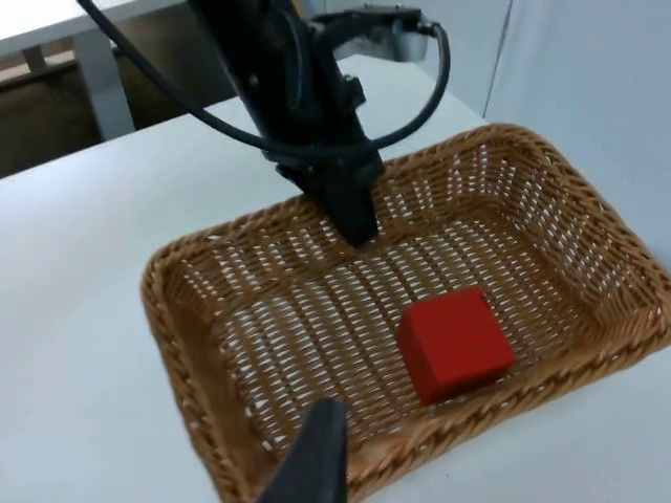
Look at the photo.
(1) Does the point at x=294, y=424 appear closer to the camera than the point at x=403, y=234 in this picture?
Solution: Yes
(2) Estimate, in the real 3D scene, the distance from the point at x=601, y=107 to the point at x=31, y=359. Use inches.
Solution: 24.5 inches
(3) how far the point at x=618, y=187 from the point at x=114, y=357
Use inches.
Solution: 21.9 inches
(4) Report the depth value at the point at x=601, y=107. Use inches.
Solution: 26.7 inches
